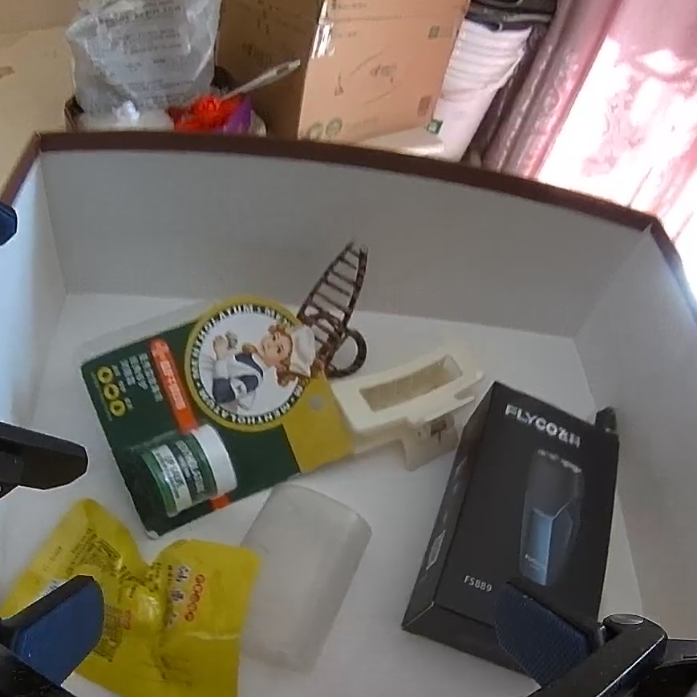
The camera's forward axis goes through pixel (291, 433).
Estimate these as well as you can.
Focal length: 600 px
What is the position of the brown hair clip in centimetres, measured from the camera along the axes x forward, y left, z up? (29.1, -1.9, 6.6)
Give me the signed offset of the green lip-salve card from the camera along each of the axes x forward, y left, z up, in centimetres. (28.5, 3.9, 1.5)
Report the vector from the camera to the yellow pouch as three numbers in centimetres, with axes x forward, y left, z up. (23.9, 5.7, -7.1)
